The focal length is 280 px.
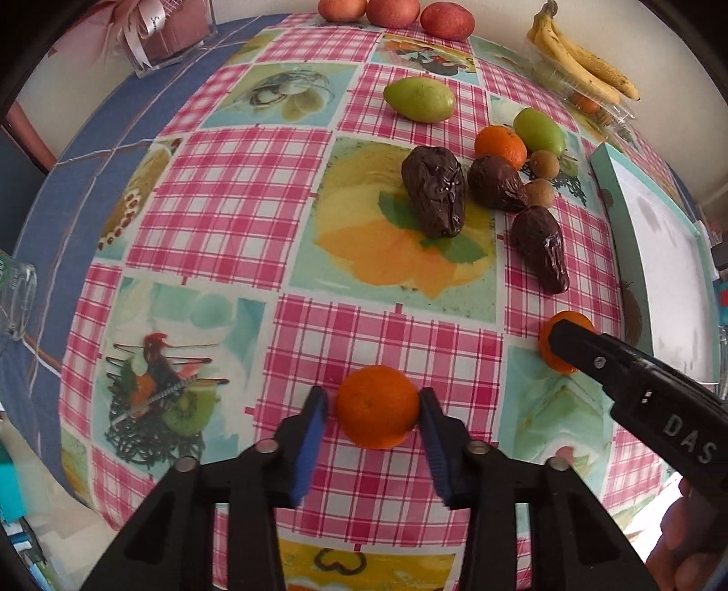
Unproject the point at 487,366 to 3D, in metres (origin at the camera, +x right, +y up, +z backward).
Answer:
(0.062, -0.024, -0.137)

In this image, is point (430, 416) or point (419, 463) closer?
point (430, 416)

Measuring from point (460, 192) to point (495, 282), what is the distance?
5.5cm

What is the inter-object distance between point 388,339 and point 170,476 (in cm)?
11.0

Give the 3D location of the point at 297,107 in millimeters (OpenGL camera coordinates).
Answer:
(-56, 166, -167)

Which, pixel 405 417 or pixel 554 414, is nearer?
pixel 405 417

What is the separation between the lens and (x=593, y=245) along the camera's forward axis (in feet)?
0.543

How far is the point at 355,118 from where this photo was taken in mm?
168

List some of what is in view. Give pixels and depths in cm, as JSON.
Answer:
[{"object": "checked tablecloth", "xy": [218, 191], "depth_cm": 14.6}]

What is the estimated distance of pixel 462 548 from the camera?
0.110 metres

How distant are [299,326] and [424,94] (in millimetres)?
173

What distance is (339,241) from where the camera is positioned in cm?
14.5

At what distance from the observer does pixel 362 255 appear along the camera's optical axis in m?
0.144

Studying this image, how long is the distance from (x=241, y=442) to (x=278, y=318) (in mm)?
65

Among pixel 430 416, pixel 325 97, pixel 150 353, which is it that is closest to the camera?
pixel 430 416

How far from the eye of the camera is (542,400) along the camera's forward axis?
135 millimetres

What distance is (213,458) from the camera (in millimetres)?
113

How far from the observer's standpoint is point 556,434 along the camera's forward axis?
0.430 ft
